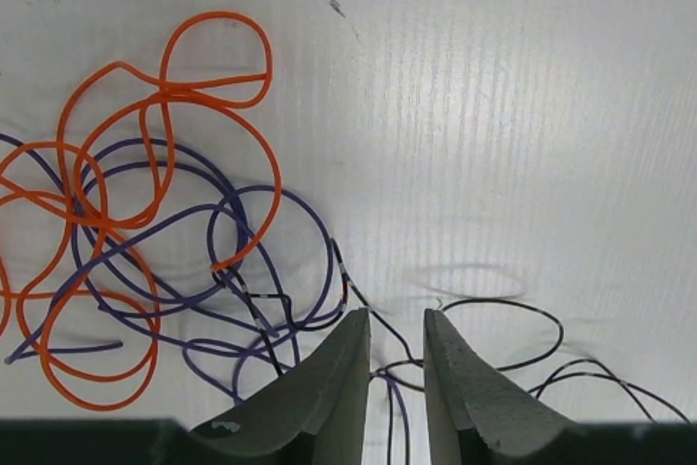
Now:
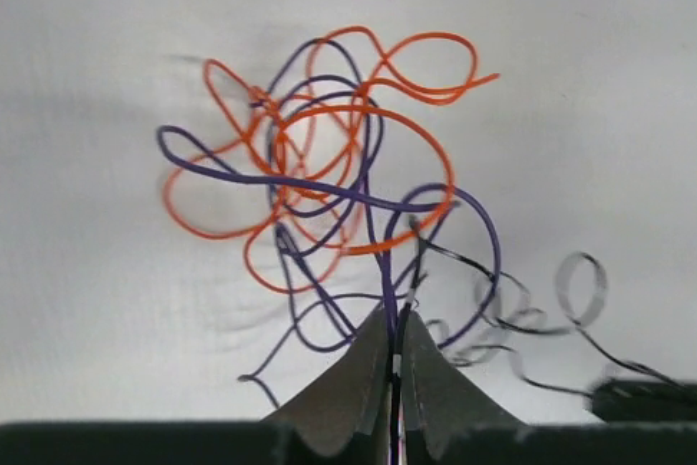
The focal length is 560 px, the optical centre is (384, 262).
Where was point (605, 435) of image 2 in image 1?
on the gripper
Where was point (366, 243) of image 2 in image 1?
moved
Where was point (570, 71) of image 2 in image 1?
out of view
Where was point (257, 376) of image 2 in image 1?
hidden
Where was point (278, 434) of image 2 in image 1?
on the gripper
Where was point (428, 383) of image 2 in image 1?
on the gripper
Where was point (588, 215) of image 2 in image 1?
out of view
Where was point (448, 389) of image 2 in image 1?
on the gripper
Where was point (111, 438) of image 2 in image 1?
on the gripper
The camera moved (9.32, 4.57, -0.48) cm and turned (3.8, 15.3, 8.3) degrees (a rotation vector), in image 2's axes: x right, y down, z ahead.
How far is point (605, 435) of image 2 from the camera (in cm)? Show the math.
Same point in image 1: it moves with the camera, so can't triangulate
Depth ≈ 3.1 cm
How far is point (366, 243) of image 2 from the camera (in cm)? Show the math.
Same point in image 1: it moved, so can't triangulate
Depth ≈ 28.2 cm
